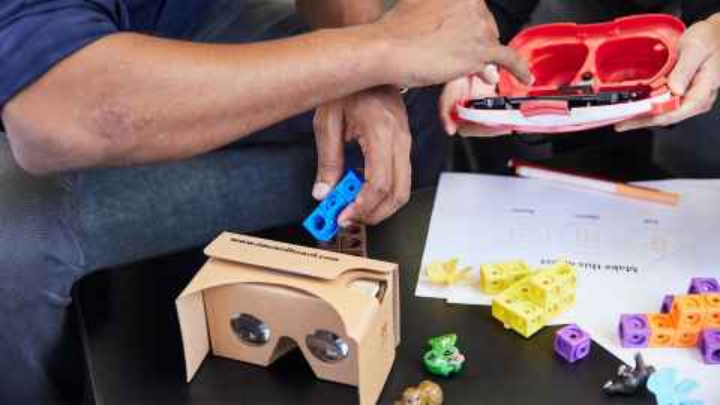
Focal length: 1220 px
[INFO] the small toy figurine near (630,378) depth from viewpoint: 73.7 cm
[INFO] the point at (294,326)/the pen on table farther from lens: the pen on table
[INFO] camera-nearest of the point at (266,206) and the yellow building block near (534,297): the yellow building block near (534,297)
[INFO] measured depth of the blue building block near (333,207): 84.3 cm
[INFO] the red plastic case depth from viewpoint: 90.0 cm
[INFO] farther from camera (the point at (383,290) vs the point at (711,188)): the point at (711,188)
[INFO] d(the red plastic case near (587,68), the blue building block near (333,207)): 22.0 cm
